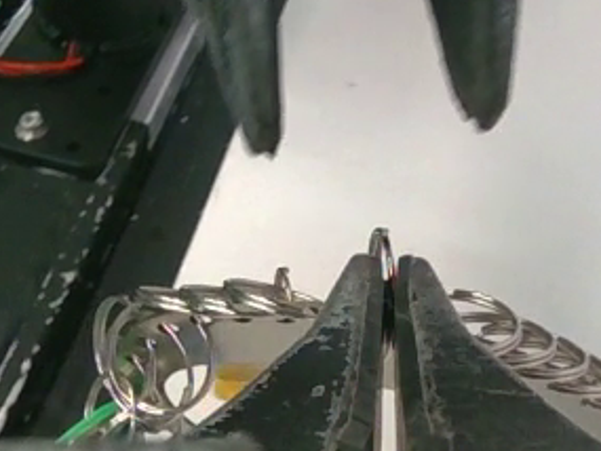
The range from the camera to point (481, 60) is sixteen centimetres.
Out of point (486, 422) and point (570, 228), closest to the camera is point (486, 422).
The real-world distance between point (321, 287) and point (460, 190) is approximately ten centimetres.
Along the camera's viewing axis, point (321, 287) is forty-one centimetres out.
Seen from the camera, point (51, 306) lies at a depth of thirty-nine centimetres.
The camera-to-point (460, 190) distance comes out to forty-six centimetres.
